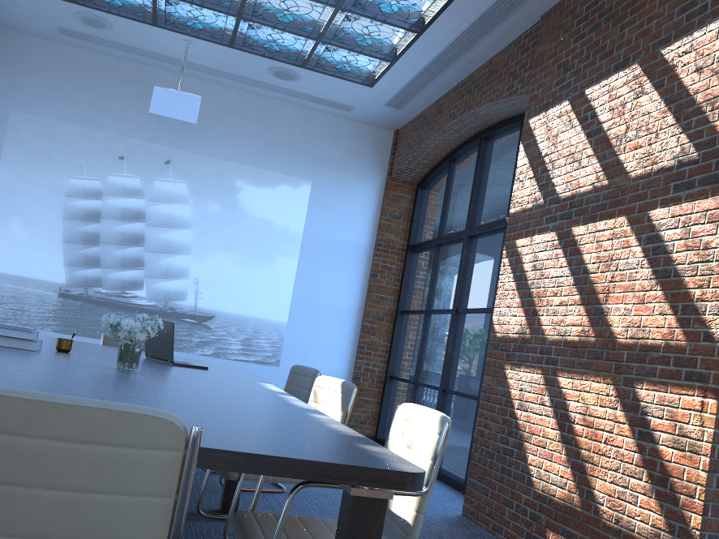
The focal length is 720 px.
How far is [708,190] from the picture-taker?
3567mm

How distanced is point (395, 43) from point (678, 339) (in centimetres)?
434

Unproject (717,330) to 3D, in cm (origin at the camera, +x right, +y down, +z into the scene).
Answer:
(167, 28, 331)

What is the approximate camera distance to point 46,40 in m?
8.35

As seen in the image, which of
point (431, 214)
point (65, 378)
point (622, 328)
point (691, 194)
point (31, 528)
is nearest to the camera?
point (31, 528)

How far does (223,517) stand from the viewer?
4.13 meters

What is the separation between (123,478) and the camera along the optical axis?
53.8 inches

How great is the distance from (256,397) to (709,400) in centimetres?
210

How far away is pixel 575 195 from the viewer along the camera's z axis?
477cm

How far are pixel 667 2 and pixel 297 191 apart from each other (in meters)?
5.46

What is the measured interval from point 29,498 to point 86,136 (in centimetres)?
775

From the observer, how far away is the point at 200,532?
3.82 meters

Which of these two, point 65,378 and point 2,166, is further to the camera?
point 2,166

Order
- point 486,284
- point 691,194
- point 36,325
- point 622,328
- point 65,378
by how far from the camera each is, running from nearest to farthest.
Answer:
point 65,378, point 691,194, point 622,328, point 486,284, point 36,325

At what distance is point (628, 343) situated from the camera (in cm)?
391

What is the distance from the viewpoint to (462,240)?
7759mm

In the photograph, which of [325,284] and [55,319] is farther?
[325,284]

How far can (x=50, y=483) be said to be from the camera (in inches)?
52.2

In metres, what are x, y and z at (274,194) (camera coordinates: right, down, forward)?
(-1.04, -0.92, 8.94)

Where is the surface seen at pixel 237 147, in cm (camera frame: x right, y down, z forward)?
(-148, -147, 885)

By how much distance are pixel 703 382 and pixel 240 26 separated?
217 inches

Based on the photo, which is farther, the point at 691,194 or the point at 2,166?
the point at 2,166

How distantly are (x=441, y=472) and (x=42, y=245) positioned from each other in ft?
16.6
